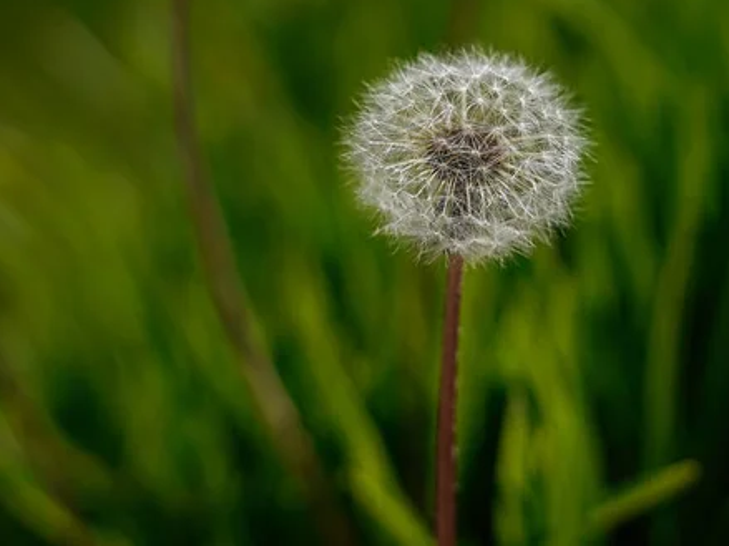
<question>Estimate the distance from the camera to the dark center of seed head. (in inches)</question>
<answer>Around 13.3 inches.</answer>
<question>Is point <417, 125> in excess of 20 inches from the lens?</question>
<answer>No.</answer>
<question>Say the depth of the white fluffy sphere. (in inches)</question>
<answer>Around 13.3 inches.</answer>
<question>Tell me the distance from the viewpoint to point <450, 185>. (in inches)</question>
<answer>Around 13.3 inches.</answer>
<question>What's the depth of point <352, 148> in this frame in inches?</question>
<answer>Around 14.2 inches.</answer>
